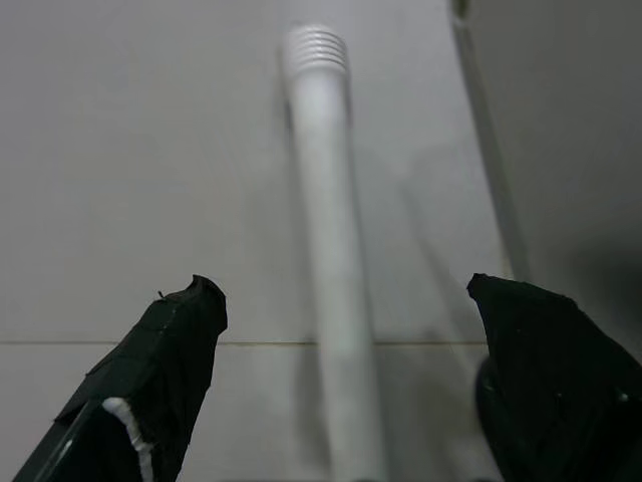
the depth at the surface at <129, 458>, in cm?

About 6.2 cm from the camera.

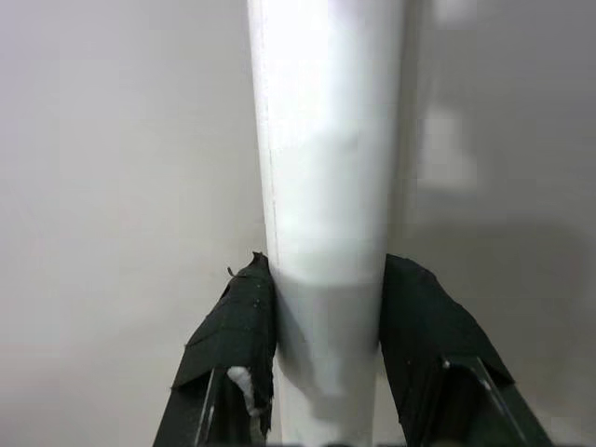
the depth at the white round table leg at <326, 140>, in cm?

About 6.8 cm from the camera.

